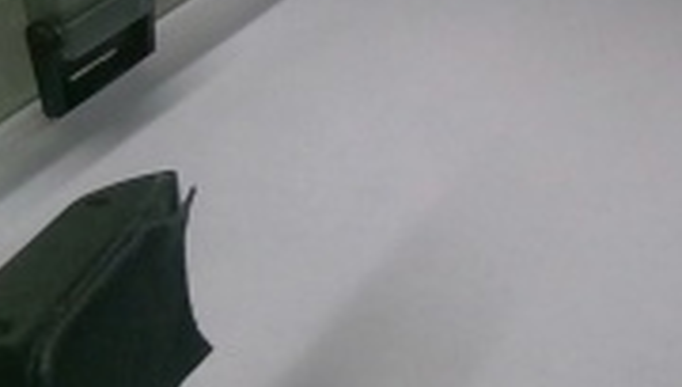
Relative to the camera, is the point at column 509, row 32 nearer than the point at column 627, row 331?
no

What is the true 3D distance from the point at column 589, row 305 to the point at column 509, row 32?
That's roughly 7.8 cm.

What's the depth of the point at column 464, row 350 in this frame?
I'd estimate 15.6 cm.

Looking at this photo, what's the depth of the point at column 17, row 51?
15.6 cm, roughly.

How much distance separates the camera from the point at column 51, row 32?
Its depth is about 15.1 cm.

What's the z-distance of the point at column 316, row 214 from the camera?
Estimated at 16.9 cm.

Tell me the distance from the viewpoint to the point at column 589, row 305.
Somewhere near 16.7 cm.

